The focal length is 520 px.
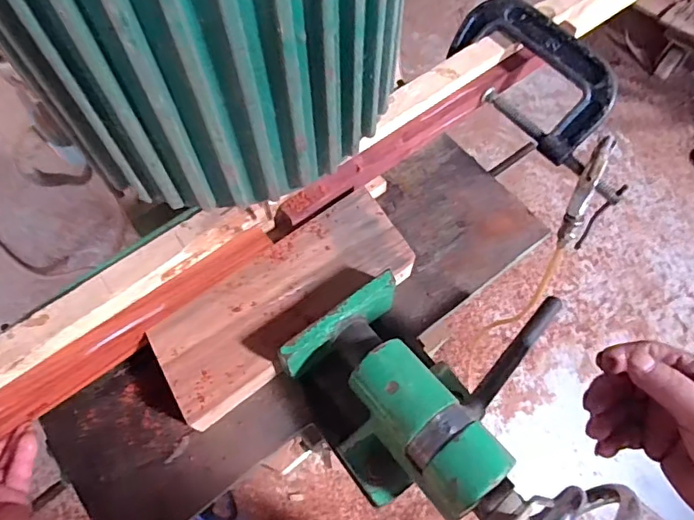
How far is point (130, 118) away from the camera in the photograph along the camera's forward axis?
217mm

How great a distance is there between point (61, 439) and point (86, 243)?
1.199 metres

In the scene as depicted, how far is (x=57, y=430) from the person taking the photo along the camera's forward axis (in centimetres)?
47.7

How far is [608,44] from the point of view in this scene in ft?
5.780

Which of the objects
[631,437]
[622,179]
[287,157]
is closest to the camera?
[287,157]

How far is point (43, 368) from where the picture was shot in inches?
17.55

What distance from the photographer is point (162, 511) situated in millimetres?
453

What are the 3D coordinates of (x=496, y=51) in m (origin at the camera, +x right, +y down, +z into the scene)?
(0.167, -0.234, 0.586)

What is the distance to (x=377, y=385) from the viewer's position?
414mm

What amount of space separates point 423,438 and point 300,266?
19.6 centimetres

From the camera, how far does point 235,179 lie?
0.852 feet

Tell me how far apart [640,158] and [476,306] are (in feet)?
2.424

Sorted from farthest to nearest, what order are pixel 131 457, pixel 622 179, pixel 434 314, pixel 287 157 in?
pixel 622 179, pixel 434 314, pixel 131 457, pixel 287 157

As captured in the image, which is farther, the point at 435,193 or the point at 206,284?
the point at 435,193

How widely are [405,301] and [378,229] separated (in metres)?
0.082

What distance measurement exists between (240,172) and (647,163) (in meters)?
1.708

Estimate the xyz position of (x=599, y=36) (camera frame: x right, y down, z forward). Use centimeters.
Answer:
(85.3, -75.7, 177.2)

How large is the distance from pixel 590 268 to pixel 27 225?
1648 millimetres

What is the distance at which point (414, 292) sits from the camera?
546mm

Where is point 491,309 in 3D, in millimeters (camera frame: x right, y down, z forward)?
(391, 135, 1422)

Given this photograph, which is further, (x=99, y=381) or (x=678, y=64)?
(x=678, y=64)

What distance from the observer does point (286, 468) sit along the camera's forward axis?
123.2 cm
